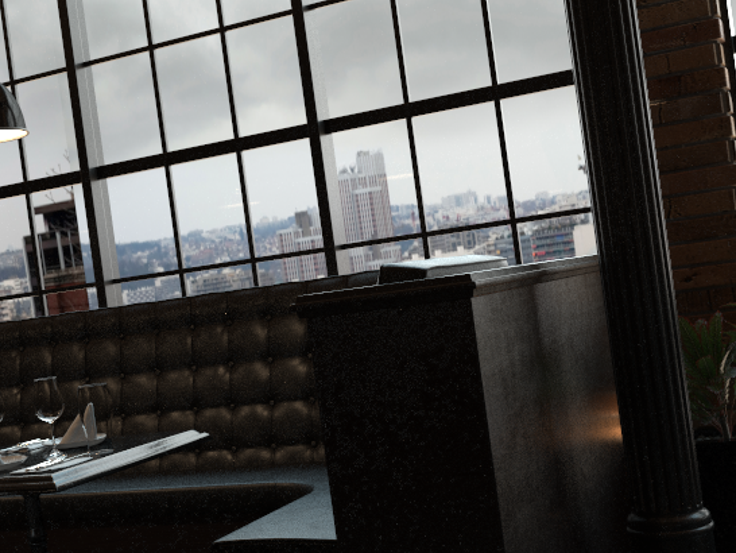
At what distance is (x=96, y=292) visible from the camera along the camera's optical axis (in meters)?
5.73

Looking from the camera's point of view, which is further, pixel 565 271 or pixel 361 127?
pixel 361 127

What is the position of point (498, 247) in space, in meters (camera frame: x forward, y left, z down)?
(5.08, -0.54, -0.12)

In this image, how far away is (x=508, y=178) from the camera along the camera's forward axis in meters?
5.04

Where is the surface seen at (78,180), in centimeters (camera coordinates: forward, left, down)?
(581, 143, -48)

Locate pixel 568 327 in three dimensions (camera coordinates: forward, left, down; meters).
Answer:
(3.75, -0.61, 0.16)

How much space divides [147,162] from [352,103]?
107cm

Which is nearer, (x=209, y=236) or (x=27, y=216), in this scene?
(x=209, y=236)

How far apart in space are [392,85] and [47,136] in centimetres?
184

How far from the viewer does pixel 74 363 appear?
517 cm

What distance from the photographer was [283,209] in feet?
17.8

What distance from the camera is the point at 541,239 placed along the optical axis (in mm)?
5010

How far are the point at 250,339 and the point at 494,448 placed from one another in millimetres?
2128

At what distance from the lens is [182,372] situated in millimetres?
4958

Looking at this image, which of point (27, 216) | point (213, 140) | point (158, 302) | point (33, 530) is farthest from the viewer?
point (27, 216)

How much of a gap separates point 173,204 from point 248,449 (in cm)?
141

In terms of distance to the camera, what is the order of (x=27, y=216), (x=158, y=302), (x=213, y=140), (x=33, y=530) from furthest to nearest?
1. (x=27, y=216)
2. (x=213, y=140)
3. (x=158, y=302)
4. (x=33, y=530)

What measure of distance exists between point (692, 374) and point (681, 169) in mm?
826

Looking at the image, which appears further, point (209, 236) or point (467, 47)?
point (209, 236)

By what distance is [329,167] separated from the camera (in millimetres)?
5320

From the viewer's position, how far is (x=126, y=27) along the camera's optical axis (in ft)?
18.7

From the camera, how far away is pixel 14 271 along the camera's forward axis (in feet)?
19.7

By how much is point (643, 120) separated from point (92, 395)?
5.97 ft
